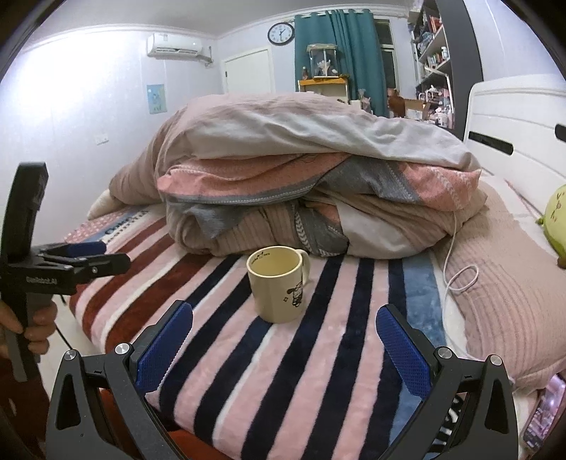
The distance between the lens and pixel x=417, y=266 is 381 millimetres.
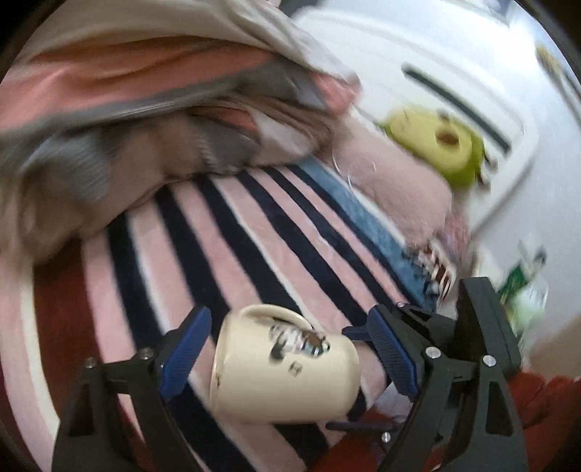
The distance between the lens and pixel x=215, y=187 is 296 millimetres.
